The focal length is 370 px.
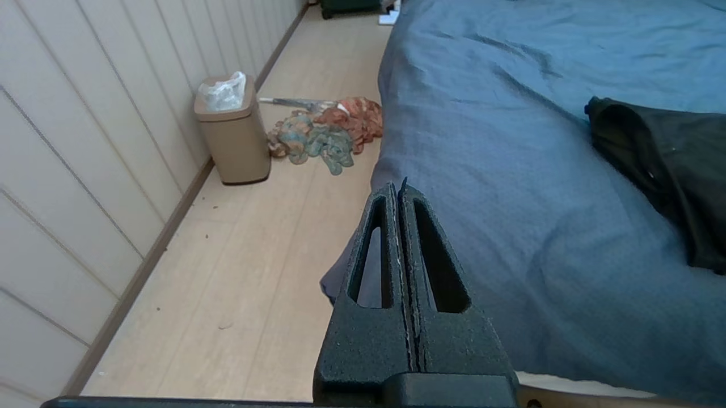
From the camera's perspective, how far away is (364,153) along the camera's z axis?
1.272 m

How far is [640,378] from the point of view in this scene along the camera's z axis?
16.27 inches

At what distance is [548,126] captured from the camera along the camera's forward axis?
0.511 m

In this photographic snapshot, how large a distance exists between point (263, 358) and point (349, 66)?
126.7 centimetres

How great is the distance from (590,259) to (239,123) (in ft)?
3.085

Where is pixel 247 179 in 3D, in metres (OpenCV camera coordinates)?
(-0.377, -0.103, 1.210)

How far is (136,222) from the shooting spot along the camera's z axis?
0.951 m

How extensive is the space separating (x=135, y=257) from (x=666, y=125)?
111.9 cm

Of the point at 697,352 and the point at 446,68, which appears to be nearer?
the point at 697,352

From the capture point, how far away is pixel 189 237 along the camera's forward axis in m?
1.075

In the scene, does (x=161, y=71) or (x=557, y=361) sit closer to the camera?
(x=557, y=361)

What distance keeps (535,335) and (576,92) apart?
396 mm

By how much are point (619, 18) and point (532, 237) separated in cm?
65.2

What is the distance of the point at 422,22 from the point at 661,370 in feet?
2.240

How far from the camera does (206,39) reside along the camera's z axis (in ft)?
3.781

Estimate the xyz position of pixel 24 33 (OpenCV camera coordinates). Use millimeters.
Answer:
(-584, -307, 635)

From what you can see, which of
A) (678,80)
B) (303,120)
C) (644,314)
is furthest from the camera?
(303,120)

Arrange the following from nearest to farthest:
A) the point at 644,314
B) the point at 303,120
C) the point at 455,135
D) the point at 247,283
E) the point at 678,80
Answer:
1. the point at 644,314
2. the point at 455,135
3. the point at 678,80
4. the point at 247,283
5. the point at 303,120

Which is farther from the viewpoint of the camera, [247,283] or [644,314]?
[247,283]

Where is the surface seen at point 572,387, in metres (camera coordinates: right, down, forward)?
(0.254, 0.215, 0.443)

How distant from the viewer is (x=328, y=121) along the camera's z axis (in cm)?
132.8

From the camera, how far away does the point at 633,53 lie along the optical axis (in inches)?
26.23

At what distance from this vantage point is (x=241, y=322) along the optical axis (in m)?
0.899
